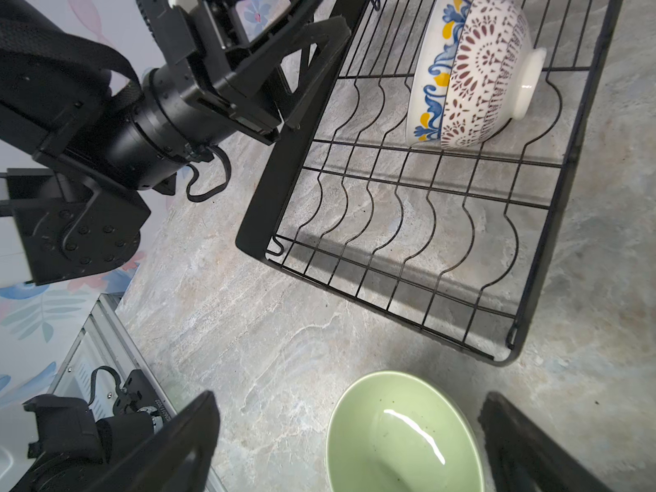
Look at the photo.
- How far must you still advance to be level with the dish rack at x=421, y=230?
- approximately 20.9 centimetres
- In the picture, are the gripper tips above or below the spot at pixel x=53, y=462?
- above
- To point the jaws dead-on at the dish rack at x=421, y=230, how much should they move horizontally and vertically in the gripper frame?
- right 7.0 centimetres, then down 2.8 centimetres
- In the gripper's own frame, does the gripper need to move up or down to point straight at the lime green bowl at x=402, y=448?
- down
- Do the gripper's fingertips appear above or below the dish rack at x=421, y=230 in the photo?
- below
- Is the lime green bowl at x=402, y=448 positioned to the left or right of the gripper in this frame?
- right
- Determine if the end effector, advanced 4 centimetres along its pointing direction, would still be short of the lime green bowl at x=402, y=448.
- yes
